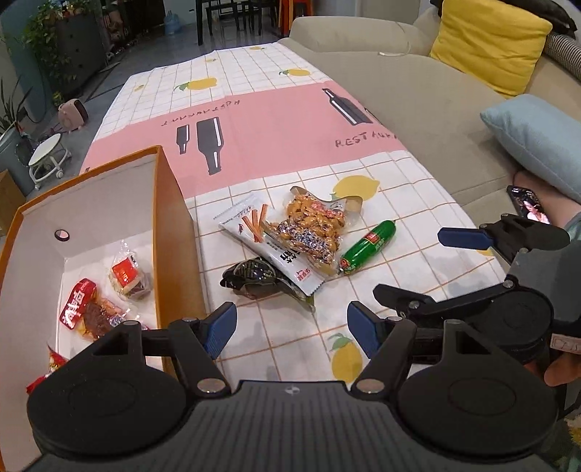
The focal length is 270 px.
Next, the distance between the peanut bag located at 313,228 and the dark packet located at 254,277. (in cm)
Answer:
~8.0 cm
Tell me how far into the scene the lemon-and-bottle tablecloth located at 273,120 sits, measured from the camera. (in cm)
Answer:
~44.2 cm
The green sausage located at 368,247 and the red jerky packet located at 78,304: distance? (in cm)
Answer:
~33.2 cm
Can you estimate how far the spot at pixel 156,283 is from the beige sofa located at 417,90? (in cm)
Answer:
~68.4 cm
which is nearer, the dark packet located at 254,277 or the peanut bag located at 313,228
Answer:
the dark packet
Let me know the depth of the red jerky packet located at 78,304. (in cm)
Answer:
~23.7 cm
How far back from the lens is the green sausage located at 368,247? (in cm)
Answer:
~26.6 cm
